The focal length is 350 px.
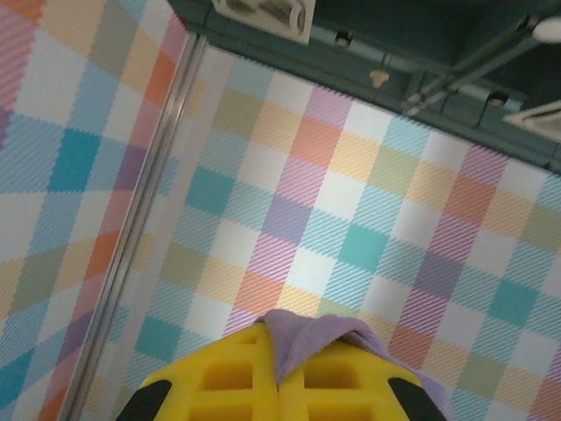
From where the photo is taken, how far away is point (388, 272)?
2.414 feet

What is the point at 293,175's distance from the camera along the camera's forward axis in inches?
28.51

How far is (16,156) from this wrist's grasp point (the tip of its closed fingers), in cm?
40.6

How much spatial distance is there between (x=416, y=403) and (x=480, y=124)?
3932 millimetres

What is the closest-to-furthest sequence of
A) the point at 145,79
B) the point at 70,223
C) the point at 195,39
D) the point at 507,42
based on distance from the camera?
the point at 70,223 → the point at 145,79 → the point at 195,39 → the point at 507,42

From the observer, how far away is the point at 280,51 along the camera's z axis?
11.508ft

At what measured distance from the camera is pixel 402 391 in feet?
0.19

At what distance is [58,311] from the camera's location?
569 millimetres

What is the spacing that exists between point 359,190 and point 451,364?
43.4 cm

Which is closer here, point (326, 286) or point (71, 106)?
point (71, 106)

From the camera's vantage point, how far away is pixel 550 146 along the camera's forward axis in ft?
10.94

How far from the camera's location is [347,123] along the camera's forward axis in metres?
0.71

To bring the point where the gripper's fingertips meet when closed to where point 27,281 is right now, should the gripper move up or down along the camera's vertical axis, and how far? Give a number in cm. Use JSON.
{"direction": "down", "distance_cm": 5.8}

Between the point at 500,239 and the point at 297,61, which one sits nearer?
the point at 500,239

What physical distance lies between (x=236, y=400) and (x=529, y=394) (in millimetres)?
966

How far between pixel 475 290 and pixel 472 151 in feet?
0.98

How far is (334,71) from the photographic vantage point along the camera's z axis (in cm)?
352.9

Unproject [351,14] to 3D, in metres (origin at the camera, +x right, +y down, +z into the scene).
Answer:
(0.655, -1.689, 2.924)

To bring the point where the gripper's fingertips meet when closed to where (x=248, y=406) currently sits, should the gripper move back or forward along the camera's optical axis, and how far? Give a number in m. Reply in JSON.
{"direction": "back", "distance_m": 0.035}

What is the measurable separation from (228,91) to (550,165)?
387.0cm

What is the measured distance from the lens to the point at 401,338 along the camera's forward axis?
74.6cm

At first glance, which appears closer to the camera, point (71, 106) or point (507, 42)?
point (71, 106)

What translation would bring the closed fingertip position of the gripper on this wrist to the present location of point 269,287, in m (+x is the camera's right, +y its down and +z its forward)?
(-0.014, 0.128, 0.651)

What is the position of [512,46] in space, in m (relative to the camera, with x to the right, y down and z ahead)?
(1.766, -1.228, 2.539)

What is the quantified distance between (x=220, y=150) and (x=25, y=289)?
416 millimetres

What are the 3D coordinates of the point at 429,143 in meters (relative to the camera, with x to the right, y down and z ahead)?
(0.322, -0.142, 0.713)

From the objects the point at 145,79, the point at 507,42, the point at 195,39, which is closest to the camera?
the point at 145,79
